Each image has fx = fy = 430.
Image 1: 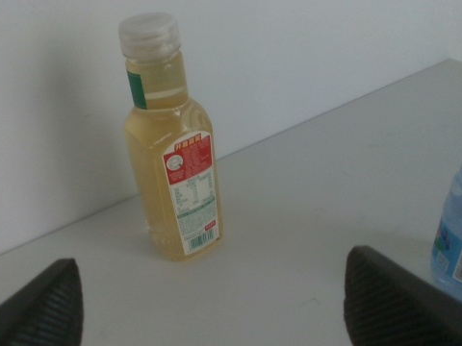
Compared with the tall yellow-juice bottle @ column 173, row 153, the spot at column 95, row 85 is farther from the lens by 6.6 centimeters.
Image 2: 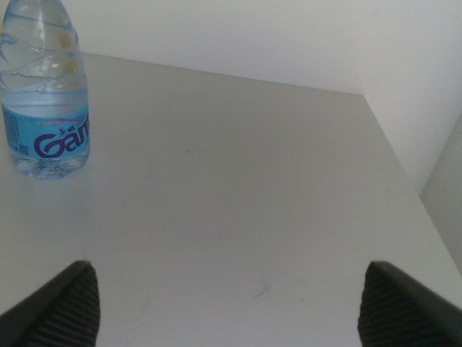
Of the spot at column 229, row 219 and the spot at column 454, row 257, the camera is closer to the spot at column 229, row 219.
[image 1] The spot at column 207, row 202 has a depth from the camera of 36.0 centimeters.
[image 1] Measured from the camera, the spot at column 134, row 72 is 29.2 centimeters away.
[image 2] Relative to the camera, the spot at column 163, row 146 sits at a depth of 44.5 centimeters.
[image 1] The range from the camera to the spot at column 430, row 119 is 55.0 centimeters.
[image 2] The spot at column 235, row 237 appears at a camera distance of 34.1 centimeters.
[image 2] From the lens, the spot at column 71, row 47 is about 32.2 centimeters away.
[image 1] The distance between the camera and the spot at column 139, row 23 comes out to 29.0 centimeters.
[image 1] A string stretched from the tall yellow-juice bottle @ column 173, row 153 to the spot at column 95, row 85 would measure 12.0 centimeters.
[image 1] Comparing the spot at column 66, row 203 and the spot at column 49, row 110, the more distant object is the spot at column 66, row 203.
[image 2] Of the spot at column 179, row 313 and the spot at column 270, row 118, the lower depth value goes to the spot at column 179, row 313.
